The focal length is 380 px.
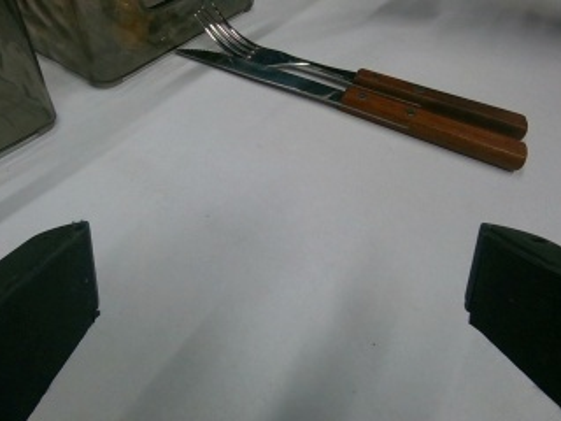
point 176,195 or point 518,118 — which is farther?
point 518,118

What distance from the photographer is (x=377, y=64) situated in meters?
0.27

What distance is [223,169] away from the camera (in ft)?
0.60

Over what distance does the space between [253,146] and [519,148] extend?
13.9 centimetres

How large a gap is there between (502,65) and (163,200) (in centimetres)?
26.5

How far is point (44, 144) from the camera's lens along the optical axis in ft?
0.57

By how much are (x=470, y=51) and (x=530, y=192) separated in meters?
0.14

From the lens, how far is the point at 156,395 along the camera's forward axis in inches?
4.62

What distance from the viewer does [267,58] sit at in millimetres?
243

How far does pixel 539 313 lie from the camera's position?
0.248 ft

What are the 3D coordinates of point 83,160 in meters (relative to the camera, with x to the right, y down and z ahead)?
(-0.093, -0.024, 0.172)

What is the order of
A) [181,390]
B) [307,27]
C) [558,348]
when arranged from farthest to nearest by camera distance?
[307,27]
[181,390]
[558,348]

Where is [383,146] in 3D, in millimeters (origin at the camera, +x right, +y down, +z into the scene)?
(55, -35, 211)

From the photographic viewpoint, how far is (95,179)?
166mm

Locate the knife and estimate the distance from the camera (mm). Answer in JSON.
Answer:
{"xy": [367, 104], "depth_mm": 217}

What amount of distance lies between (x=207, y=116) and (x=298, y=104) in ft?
0.18

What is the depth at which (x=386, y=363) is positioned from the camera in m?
0.14

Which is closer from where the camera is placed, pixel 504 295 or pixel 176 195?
pixel 504 295
